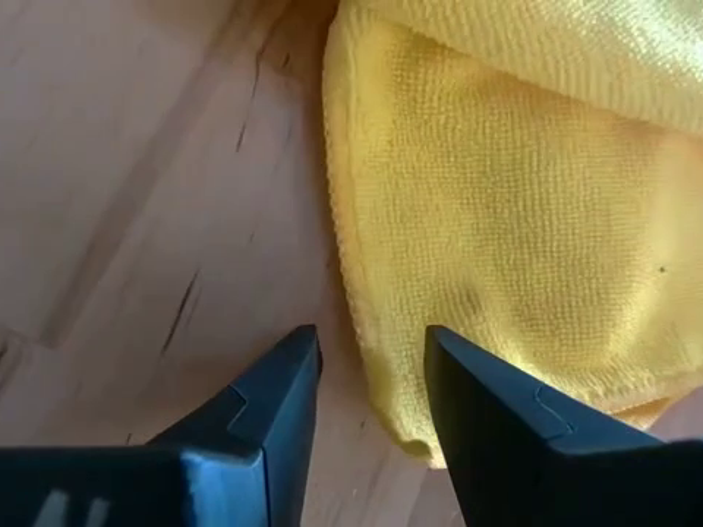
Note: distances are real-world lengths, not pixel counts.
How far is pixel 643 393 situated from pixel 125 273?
0.466 feet

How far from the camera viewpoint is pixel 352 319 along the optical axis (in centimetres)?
11.0

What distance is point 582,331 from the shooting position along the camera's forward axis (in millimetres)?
131

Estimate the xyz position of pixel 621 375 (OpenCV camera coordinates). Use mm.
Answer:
(76, 32, 137)

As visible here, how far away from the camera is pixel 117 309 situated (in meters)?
0.09

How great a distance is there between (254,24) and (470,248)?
0.07 metres

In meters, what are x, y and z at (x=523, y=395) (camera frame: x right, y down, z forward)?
(0.026, 0.020, 0.072)

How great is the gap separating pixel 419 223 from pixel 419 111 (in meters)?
0.03

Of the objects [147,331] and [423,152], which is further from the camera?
[423,152]

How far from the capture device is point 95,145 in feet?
0.30

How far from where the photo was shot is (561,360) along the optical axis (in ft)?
0.43

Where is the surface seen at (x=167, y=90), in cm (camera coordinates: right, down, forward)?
(-3.9, -3.7, 9.9)

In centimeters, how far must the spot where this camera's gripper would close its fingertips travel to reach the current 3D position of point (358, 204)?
3.3

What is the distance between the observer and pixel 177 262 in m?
0.10

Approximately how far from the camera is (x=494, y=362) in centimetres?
8.5

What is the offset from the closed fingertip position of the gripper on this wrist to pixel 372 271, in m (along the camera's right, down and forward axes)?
(0.000, -0.017, 0.002)

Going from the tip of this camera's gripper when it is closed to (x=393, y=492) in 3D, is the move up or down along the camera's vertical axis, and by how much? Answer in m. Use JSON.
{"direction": "down", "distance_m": 0.035}

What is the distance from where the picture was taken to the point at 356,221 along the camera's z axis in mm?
111

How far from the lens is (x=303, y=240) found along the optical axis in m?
0.11

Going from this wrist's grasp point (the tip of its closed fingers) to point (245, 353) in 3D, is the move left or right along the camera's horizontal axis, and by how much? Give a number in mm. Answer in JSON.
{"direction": "left", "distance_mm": 27}

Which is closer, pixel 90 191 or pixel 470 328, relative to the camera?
pixel 90 191

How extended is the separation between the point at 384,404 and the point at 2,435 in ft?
0.24

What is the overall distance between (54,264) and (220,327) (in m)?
0.03

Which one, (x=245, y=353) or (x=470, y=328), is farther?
(x=470, y=328)
